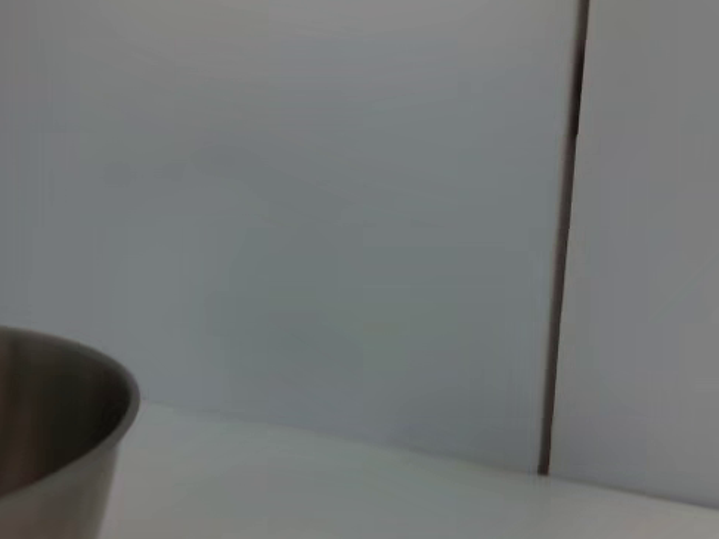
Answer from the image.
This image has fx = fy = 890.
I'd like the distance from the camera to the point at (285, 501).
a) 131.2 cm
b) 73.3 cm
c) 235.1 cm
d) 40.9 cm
d
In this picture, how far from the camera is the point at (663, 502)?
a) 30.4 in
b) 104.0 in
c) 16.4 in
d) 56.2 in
c
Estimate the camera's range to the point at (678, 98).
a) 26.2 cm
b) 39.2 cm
b
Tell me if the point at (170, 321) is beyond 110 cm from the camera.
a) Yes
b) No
b
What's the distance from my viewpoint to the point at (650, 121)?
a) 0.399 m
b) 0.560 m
a
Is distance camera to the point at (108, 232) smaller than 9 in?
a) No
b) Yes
a
